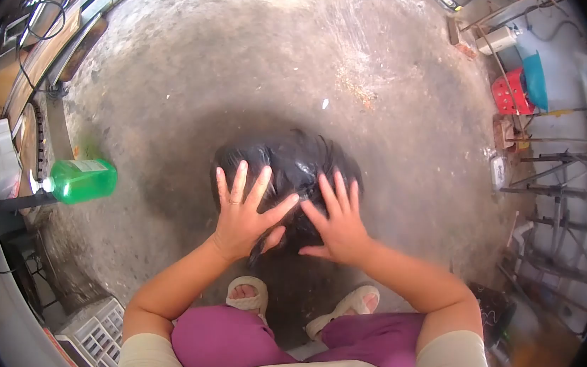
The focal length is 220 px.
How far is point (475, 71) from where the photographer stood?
549 mm

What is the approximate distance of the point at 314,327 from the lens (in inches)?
21.74

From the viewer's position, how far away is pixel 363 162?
54.9cm

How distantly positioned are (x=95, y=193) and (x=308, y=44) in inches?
30.12

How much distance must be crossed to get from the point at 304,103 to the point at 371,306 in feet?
1.95

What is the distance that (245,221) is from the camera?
11.79 inches

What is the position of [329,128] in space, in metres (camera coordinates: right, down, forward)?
(0.089, -0.136, 0.527)

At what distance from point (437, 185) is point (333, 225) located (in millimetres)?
473

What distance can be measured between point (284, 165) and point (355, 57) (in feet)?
1.42

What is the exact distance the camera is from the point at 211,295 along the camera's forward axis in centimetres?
54.0

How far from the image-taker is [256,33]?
48.5 centimetres

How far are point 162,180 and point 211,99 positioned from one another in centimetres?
24.7

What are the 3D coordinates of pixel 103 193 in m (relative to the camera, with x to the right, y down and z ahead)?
(-0.572, 0.028, 0.473)

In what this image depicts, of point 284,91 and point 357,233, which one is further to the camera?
point 284,91

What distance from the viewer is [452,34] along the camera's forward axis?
51.2 centimetres

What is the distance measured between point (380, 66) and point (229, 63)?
41.8 cm

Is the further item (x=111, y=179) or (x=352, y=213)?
(x=111, y=179)

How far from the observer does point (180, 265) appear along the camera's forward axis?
0.29 meters

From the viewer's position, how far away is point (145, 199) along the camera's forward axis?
1.634ft

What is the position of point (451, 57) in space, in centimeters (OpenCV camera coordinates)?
(57.8, -45.7, 53.4)
